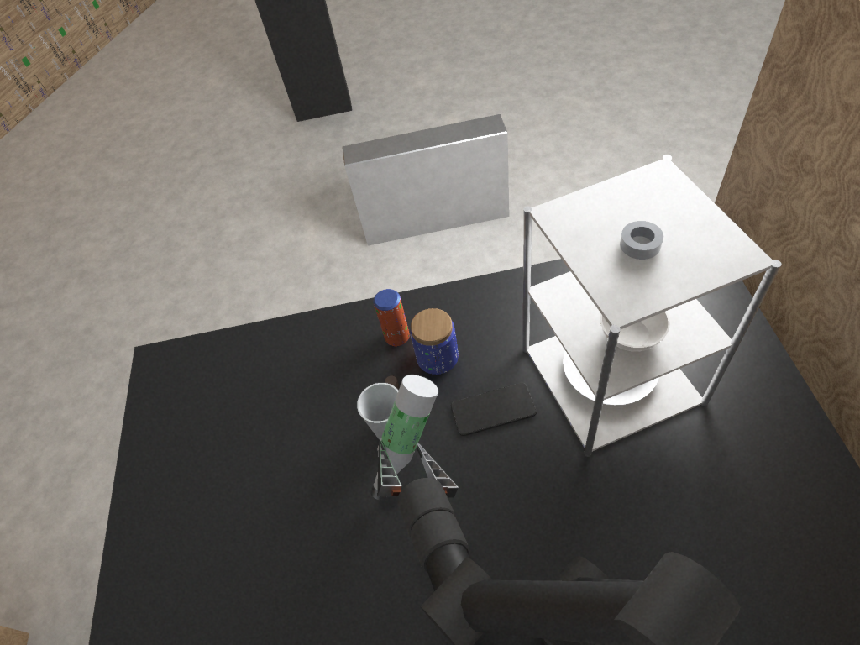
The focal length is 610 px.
Query: Give the depth of the cup at (377, 406) relative to the camera. (in inches) Roughly is fine. Digits only.
Result: 45
Query: Give the depth of the spot at pixel (846, 34) relative to the camera. (in inches) Roughly is fine. Digits only.
Result: 34
Query: Give the depth of the spot at pixel (651, 330) relative to the camera. (in inches) Roughly is fine. Digits only.
Result: 39
Query: Give the depth of the bottle at (406, 422) relative to the camera. (in inches) Roughly is fine. Digits only.
Result: 38
Query: Give the depth of the jar at (434, 341) relative to the camera. (in inches) Roughly is fine. Digits only.
Result: 44
